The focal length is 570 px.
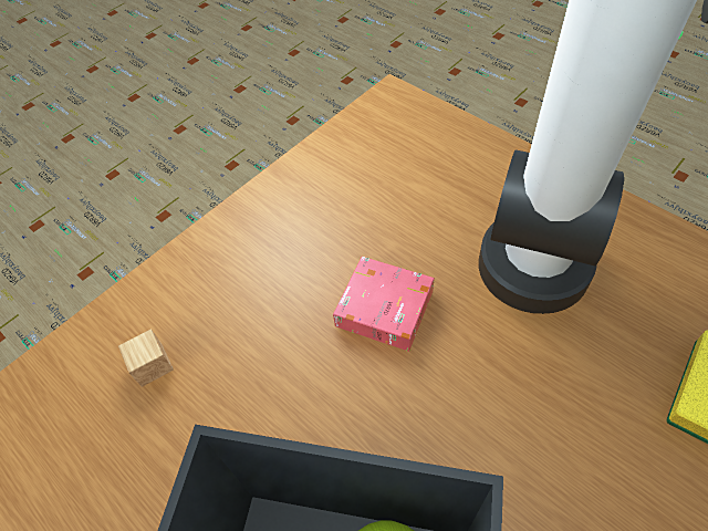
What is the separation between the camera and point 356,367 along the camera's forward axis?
57.6 centimetres

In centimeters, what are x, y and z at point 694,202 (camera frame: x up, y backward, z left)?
(20.6, -186.6, -112.1)

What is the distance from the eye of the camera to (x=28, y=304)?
178.6 centimetres

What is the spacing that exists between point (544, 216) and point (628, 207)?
23.0 centimetres

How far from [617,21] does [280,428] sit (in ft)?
1.41

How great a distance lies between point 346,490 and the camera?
1.384 ft

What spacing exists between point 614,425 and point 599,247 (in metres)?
0.17

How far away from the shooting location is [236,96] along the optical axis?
232.7cm

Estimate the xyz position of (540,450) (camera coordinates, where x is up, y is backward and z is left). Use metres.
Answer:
(-0.170, -0.518, -0.171)

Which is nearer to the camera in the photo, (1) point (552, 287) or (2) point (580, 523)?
(2) point (580, 523)

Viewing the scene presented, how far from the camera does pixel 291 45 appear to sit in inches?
98.84

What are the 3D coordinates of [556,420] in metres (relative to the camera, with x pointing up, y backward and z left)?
(-0.146, -0.533, -0.191)

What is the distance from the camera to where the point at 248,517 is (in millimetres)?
497

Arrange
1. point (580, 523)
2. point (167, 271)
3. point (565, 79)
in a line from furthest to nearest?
1. point (167, 271)
2. point (580, 523)
3. point (565, 79)

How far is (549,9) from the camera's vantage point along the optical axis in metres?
2.56

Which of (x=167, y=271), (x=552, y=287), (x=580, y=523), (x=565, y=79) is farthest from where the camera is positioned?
(x=167, y=271)

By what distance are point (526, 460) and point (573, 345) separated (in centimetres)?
13.3

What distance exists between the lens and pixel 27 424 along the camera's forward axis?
0.56 m

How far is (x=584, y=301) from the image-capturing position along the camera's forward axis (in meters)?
0.61

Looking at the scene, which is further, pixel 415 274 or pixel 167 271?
pixel 167 271

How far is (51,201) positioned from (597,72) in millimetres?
2095

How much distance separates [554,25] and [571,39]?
95.33 inches

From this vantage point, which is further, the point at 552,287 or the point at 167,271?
the point at 167,271
